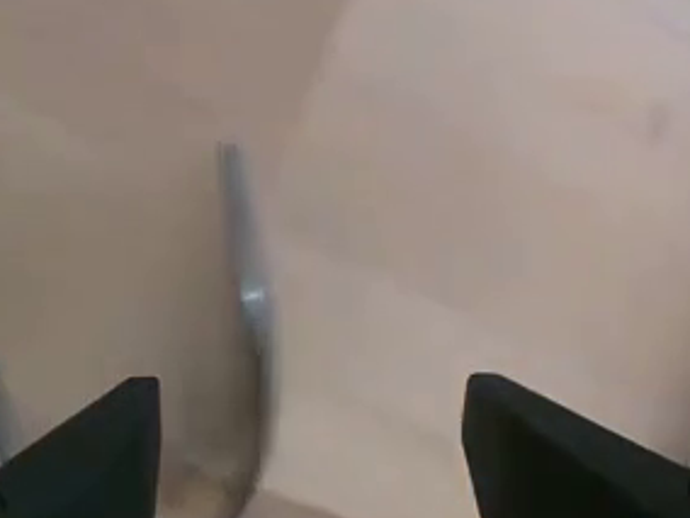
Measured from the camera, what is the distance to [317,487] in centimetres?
14.4

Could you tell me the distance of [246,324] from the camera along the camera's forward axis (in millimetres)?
136

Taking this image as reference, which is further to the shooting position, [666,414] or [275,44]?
[666,414]

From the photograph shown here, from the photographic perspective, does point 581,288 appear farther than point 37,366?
Yes

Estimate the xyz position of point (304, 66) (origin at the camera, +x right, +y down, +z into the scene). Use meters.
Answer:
(-0.007, -0.032, 0.134)

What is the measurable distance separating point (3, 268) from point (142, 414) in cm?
4.5

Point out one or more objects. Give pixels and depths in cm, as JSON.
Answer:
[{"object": "thin metal handle", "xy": [256, 305], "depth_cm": 13.6}]

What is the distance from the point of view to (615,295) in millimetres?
163

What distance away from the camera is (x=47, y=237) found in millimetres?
122

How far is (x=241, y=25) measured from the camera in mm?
130

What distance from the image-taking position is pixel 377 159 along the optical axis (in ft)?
0.464

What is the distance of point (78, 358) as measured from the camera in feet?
0.412

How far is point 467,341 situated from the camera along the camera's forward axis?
0.152 meters

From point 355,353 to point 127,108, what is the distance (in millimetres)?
59

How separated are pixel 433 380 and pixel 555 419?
0.199 ft

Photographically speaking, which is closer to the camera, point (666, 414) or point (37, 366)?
point (37, 366)

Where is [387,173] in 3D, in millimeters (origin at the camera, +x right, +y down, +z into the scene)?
(7, -15, 142)
